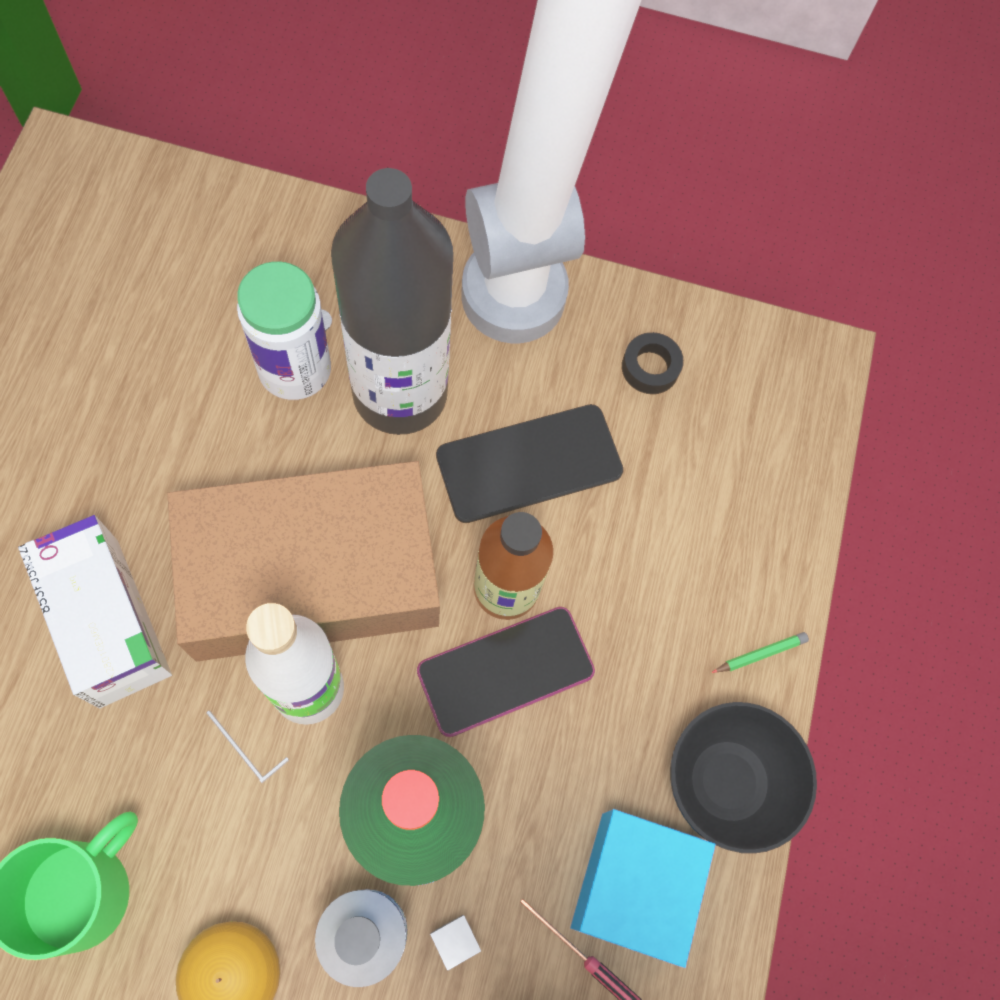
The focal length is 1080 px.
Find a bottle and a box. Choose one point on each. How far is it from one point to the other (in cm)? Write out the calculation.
Bottle: at (395, 306), depth ≈ 76.7 cm
Box: at (643, 887), depth ≈ 81.3 cm
Difference in the image plane ≈ 46.4 cm
Depth difference = 81.3 - 76.7 = 4.6 cm
Straight-line distance = sqrt(difference in the image plane^2 + depth difference^2) = sqrt(46.4^2 + 4.6^2) = 46.6 cm
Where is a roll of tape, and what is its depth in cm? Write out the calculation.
Location: (656, 347)
Edge pixels: (638, 390), (665, 336)
Apparent size = sqrt((665 - 638)^2 + (390 - 336)^2) = 60 px
True size ≈ 5.9 cm
Depth = focal length * true size / apparent size = 1080 * 5.9 / 60 = 106.2 cm
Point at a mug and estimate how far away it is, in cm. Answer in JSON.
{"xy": [64, 893], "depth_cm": 83.7}
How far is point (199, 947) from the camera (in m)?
0.780
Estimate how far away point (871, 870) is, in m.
1.795
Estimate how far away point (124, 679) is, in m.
0.848
